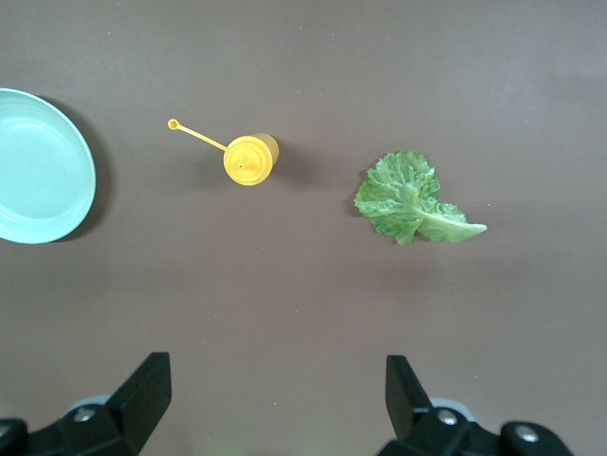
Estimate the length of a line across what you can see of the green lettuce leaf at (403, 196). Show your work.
True size ≈ 13.7 cm
Edge pixels: (376, 165), (441, 239)
Size in the image = √((441 − 376)² + (239 − 165)²) = 98 px
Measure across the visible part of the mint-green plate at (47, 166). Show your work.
True size ≈ 18.2 cm
Edge pixels: (47, 103), (47, 241)
Size in the image = 241 − 103 = 138 px
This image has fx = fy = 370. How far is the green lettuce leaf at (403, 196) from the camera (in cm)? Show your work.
Distance from the camera = focal length × true size / size in the image = 370 × 13.7 / 98 = 51.7 cm
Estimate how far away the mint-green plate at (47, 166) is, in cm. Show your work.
Distance from the camera = focal length × true size / size in the image = 370 × 18.2 / 138 = 48.8 cm
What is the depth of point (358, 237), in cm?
52.4
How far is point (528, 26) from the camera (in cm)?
45.1
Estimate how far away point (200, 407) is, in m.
0.600
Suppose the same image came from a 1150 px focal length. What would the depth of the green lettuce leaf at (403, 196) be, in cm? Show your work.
Distance from the camera = focal length × true size / size in the image = 1150 × 13.7 / 98 = 160.8 cm
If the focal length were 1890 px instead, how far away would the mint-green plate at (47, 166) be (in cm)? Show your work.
Distance from the camera = focal length × true size / size in the image = 1890 × 18.2 / 138 = 249.3 cm
